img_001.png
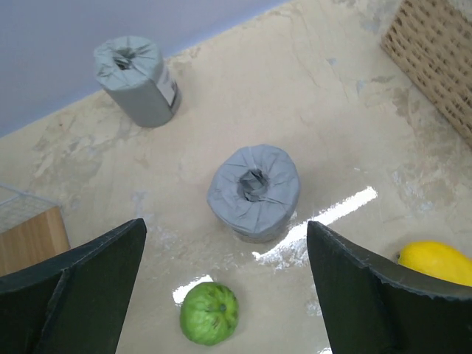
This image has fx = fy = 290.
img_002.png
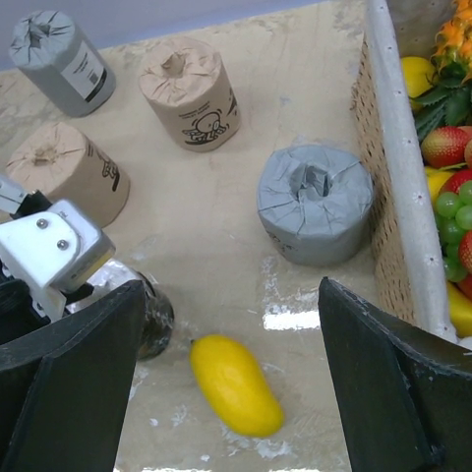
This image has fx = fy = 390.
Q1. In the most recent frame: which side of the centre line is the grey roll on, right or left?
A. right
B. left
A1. B

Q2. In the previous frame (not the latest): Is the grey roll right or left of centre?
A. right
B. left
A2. B

